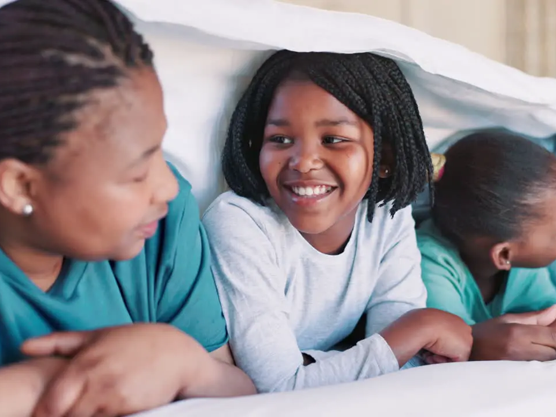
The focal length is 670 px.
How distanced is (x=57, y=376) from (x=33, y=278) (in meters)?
0.11

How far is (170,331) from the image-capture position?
0.56m

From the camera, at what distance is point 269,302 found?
73 cm

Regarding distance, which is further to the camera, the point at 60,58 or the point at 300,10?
the point at 300,10

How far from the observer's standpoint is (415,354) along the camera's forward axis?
0.78 metres

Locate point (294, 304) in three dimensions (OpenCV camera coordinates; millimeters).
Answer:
(20, 118, 814)

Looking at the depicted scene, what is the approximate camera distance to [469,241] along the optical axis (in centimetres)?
98

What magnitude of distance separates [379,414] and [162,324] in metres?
0.19

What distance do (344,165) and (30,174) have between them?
0.36 meters

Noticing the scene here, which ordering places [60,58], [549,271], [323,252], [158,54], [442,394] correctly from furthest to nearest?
[549,271], [323,252], [158,54], [442,394], [60,58]

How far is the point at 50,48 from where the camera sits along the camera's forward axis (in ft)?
1.55

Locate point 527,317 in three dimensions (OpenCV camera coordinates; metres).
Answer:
(0.33, 0.14, 0.87)

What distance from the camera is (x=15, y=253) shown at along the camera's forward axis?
0.56 m

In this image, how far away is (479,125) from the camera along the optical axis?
1.01 meters

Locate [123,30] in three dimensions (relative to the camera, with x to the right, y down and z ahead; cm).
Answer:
(-12, -14, 52)

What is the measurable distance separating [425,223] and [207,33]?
1.70 feet

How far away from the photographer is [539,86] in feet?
3.10

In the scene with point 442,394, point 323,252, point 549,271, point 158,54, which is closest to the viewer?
point 442,394

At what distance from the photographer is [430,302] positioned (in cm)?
92

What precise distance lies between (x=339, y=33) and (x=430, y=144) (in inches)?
13.5

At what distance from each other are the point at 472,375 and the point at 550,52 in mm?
1735

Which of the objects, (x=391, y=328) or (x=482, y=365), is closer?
(x=482, y=365)

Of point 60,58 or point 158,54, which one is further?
point 158,54
